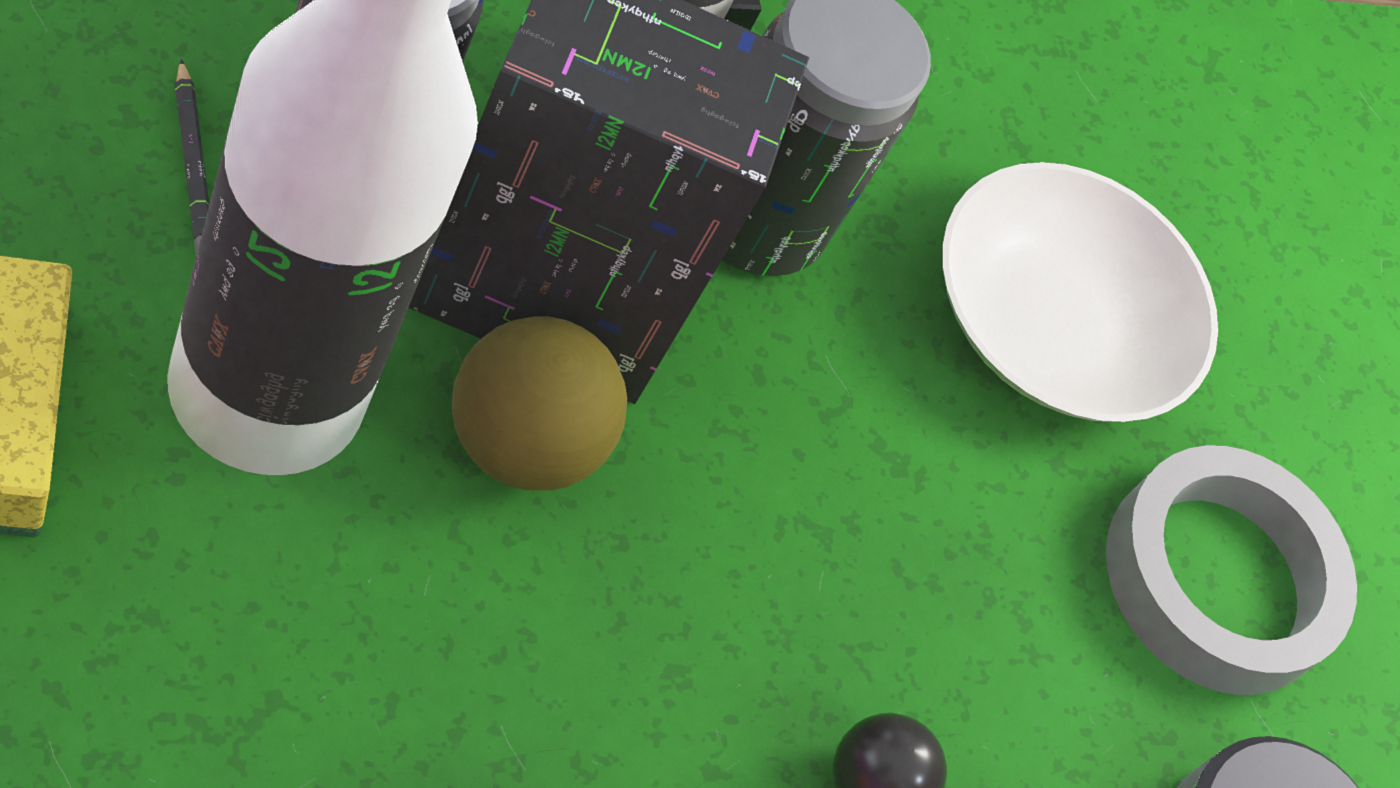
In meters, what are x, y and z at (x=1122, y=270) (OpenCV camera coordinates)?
(0.190, -0.056, 1.057)

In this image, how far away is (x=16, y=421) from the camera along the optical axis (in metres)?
0.825

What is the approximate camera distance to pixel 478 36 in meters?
1.019

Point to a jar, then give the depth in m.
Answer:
(832, 125), 0.911 m

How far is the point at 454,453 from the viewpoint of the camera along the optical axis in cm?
91.4

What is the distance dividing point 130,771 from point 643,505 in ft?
0.745

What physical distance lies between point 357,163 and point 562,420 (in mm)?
174

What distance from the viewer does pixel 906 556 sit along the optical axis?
95.7 cm

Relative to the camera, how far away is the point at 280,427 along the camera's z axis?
2.799ft

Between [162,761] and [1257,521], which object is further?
[1257,521]

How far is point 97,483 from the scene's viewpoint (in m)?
0.861

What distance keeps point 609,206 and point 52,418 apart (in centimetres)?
21.1

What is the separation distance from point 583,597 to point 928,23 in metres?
0.360

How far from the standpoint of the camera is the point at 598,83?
0.819 meters

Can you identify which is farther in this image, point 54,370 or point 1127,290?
point 1127,290

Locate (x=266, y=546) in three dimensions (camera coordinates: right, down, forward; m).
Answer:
(-0.160, 0.056, 0.870)

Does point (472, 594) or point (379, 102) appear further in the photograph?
point (472, 594)

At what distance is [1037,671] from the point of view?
0.950m
